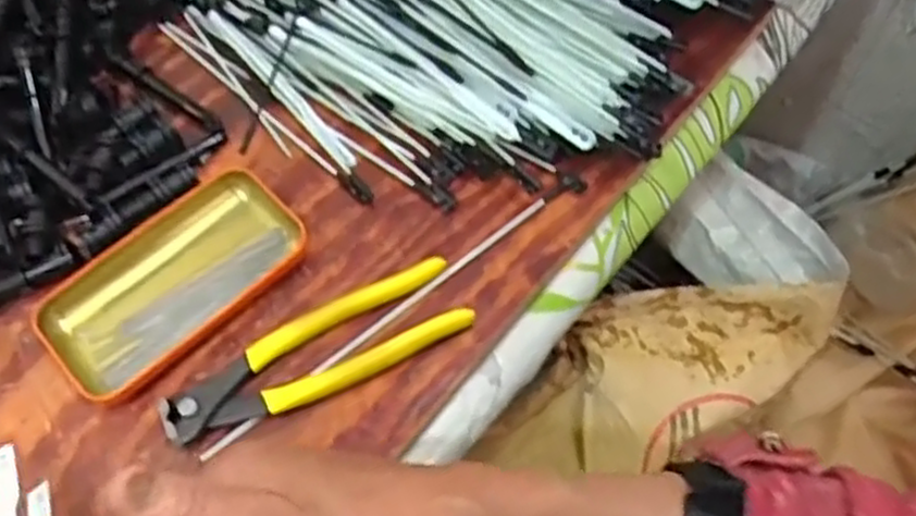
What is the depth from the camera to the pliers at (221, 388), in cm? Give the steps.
Edge pixels: (160, 410), (446, 266)
Real size across the line of sight: about 16.9 cm
Apparent size = sqrt((446 - 160)^2 + (410 - 266)^2) = 320 px
Focal length: about 810 px
Distance = focal length * real size / apparent size = 810 * 16.9 / 320 = 42.8 cm
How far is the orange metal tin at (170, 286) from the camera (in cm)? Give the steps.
Edge pixels: (62, 371), (280, 198)
Real size across the line of sight: about 15.3 cm
Apparent size = sqrt((280 - 62)^2 + (371 - 198)^2) = 278 px
Distance = focal length * real size / apparent size = 810 * 15.3 / 278 = 44.6 cm
